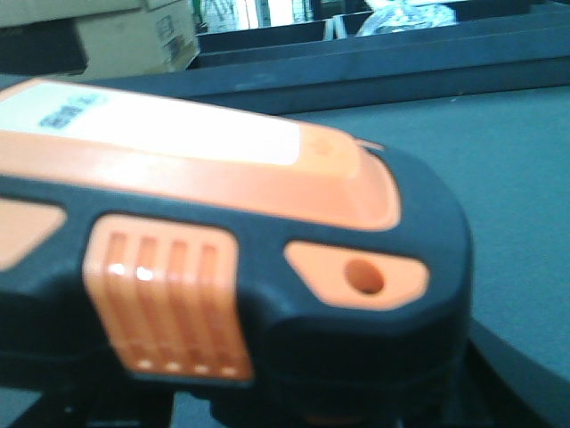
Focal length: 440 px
Please estimate how far the spot at (84,230) lies from the spot at (522,201). Give it in mm. Digits only.
413
Please estimate how far the spot at (8,127) lies from the spot at (158,33). Give it in mm. Digits only.
671
Please estimate how far the spot at (36,136) lies from the spot at (492,322). Give it in mm. Digits only.
289
Next: the spot at (84,230) or the spot at (158,33), which is closer to the camera?
spot at (84,230)
Tell me how much more distant the spot at (461,100) is than the spot at (492,322). Give it in mm. Digits only.
343
between the spot at (36,136) and the spot at (522,201) which is further from camera
spot at (522,201)
